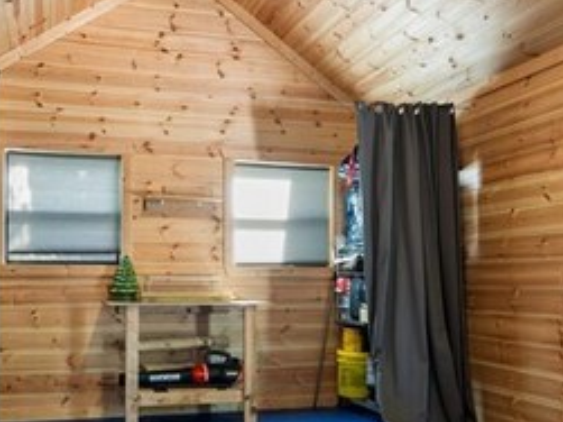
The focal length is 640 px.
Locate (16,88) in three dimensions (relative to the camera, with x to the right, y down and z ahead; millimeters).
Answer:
(-1915, -864, 4565)

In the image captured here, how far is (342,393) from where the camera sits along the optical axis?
4.97 m

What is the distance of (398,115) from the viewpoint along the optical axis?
427 centimetres

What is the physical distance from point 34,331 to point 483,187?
3218mm

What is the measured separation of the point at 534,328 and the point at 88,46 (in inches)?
140

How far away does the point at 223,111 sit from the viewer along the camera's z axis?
507cm

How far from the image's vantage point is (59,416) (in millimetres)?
4335

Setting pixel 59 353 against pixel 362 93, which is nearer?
pixel 59 353

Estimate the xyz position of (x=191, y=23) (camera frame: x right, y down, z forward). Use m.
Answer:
(-0.71, -1.40, 5.06)

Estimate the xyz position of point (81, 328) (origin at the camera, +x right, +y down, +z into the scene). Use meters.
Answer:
(-1.47, 0.86, 4.48)

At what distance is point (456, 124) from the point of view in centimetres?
452

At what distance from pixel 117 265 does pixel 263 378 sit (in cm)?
146

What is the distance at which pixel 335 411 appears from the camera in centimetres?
496

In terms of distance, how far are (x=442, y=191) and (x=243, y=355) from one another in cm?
173

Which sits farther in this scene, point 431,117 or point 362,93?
point 362,93

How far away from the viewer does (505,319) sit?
13.5ft

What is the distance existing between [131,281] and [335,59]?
7.41 feet

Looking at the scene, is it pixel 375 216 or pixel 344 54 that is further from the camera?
pixel 344 54

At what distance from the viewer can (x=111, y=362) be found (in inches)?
178

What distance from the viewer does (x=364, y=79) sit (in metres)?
5.09

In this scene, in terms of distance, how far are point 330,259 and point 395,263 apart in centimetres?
132
